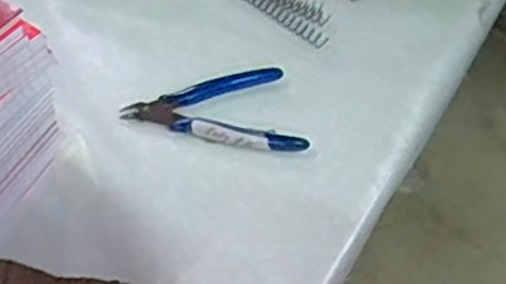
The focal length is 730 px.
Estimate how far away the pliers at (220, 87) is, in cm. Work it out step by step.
Edges: (121, 111), (309, 147)
Real span across the line of sight ≈ 13.3 cm
Span in the image = sqrt((309 - 121)^2 + (147 - 111)^2) = 191 px
Depth = focal length * real span / span in the image = 730 * 13.3 / 191 = 50.8 cm
